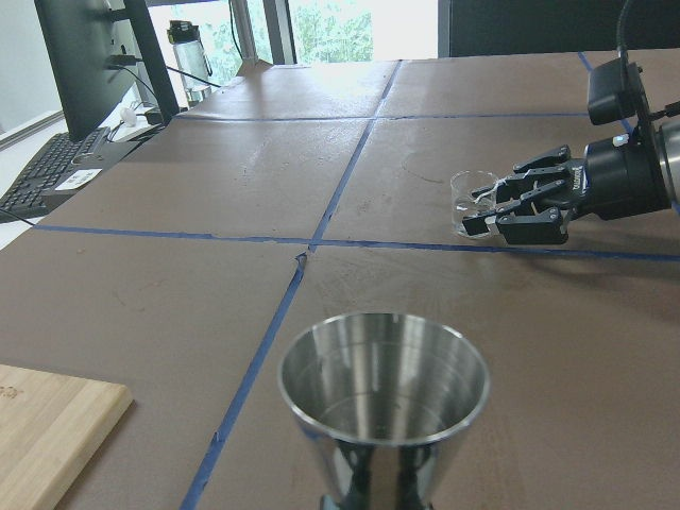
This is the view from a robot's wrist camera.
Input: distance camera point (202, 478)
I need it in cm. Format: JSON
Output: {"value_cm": 33.7}
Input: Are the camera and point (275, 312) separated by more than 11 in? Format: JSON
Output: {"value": true}
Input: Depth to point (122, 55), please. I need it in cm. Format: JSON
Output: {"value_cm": 100.2}
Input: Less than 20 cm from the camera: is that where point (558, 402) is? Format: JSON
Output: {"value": false}
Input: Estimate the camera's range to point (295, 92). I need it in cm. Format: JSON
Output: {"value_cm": 105.6}
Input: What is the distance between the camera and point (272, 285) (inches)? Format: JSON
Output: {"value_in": 20.0}
